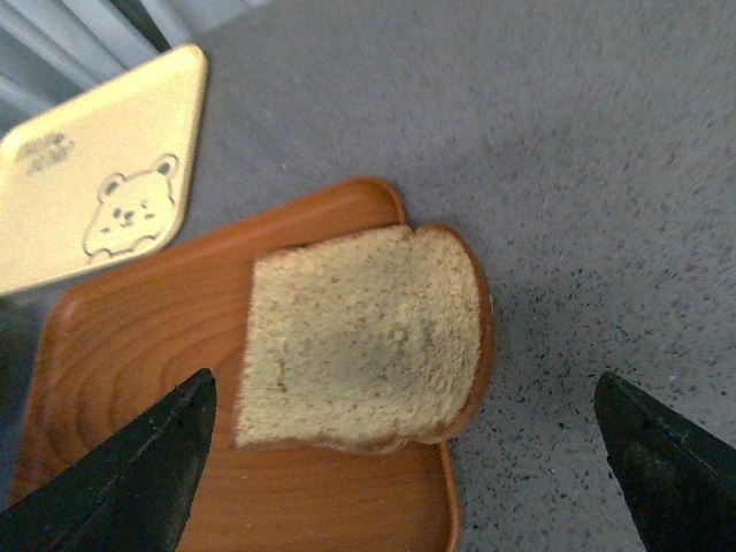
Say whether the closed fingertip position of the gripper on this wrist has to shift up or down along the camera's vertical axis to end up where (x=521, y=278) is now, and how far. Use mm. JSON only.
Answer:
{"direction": "up", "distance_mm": 24}

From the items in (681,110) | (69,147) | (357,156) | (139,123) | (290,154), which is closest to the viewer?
(681,110)

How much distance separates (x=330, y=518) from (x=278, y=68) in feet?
1.140

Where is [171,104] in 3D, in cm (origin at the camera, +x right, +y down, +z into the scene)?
(-18.8, -17.0, 43.6)

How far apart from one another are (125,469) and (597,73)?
299 mm

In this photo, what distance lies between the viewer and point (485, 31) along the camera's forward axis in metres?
0.311

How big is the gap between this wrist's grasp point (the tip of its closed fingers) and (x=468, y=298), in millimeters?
112

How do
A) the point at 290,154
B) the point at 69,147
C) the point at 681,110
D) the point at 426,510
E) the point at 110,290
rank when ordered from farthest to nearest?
the point at 69,147 → the point at 110,290 → the point at 290,154 → the point at 681,110 → the point at 426,510

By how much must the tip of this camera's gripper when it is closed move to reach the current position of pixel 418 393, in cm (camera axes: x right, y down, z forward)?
(1.4, 2.7, 10.2)

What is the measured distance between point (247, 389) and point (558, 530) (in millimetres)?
166

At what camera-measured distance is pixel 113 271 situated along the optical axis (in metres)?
0.360

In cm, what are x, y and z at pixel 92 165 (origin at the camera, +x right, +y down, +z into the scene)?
(-27.4, -11.6, 45.2)

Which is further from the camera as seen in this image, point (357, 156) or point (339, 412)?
point (357, 156)

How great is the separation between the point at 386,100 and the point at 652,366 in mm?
235

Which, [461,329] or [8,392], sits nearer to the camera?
[461,329]

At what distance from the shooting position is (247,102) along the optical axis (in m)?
0.391

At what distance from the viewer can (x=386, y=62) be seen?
0.339 metres

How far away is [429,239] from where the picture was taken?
22.6 cm

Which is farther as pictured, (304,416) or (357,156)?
(357,156)

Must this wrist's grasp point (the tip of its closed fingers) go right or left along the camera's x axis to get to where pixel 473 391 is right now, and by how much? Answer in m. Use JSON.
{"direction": "right", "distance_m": 0.036}

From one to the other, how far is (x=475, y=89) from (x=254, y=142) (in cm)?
17.6

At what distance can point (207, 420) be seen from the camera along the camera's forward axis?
3.76 inches

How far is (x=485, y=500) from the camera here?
0.206m

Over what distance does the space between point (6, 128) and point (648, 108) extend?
705mm

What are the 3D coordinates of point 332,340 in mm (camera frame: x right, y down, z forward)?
(-18, 31, 236)

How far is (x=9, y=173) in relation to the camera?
0.516 m

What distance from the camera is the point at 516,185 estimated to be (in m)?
0.258
